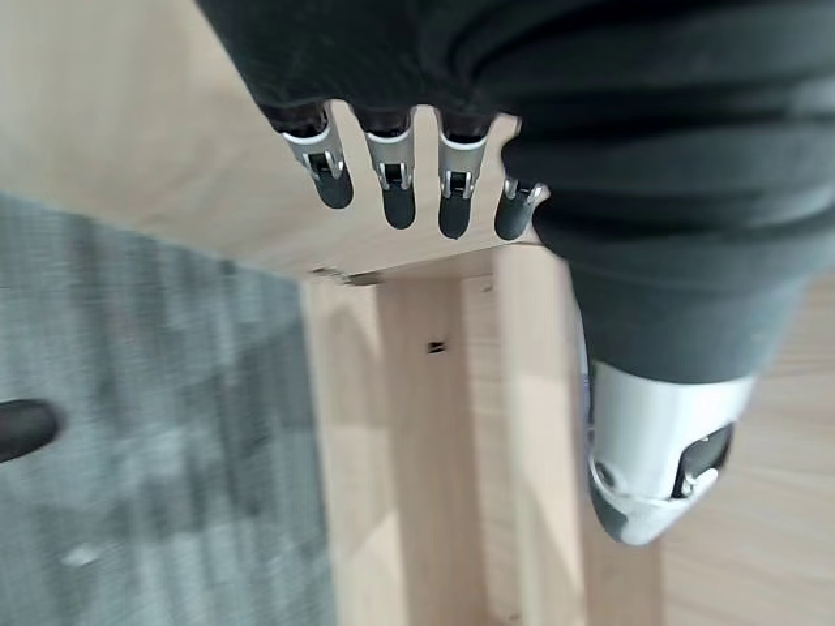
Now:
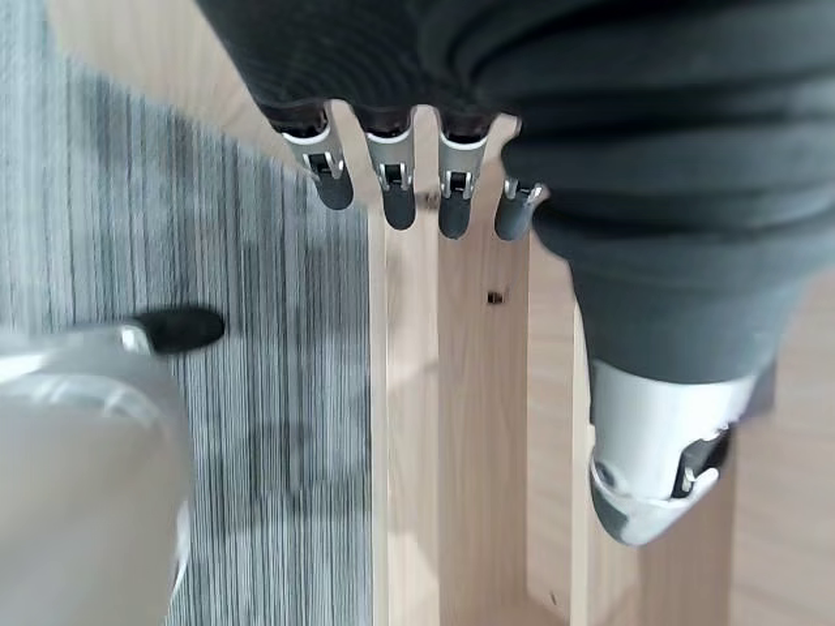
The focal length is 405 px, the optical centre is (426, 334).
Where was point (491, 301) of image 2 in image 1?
[432, 351]
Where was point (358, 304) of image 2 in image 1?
[300, 373]
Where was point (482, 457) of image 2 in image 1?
[436, 499]
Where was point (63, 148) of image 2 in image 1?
out of view
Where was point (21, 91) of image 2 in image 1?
out of view
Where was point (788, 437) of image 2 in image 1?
hidden
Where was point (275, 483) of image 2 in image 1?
[233, 568]
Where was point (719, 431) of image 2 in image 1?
on the gripper
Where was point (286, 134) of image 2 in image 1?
on the gripper
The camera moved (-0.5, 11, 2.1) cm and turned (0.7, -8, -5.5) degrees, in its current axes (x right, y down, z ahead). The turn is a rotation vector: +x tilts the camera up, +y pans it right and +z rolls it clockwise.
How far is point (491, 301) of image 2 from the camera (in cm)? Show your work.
Same point in image 1: (432, 351)
Lens distortion: small
Corrected for the turn = (432, 351) rotated by (-0.7, 8, 5.5) degrees = (487, 359)
Disparity in y = 359 - 301 = 58 px
Pixels from centre = 359 - 334 = 25 px
Depth = (focal length * move down - pixels from centre * move ahead) / disparity = (405 * 11 - 25 * 2.1) / 58 = (4455 - 52.5) / 58 = 4402.5 / 58 = 75.9 cm
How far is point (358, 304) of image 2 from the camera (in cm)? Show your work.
Same point in image 1: (300, 373)
Lens distortion: small
Corrected for the turn = (300, 373) rotated by (-0.7, 8, 5.5) degrees = (356, 367)
Disparity in y = 367 - 304 = 63 px
Pixels from centre = 367 - 334 = 33 px
Depth = (focal length * move down - pixels from centre * move ahead) / disparity = (405 * 11 - 33 * 2.1) / 63 = (4455 - 69.3) / 63 = 4385.7 / 63 = 69.6 cm
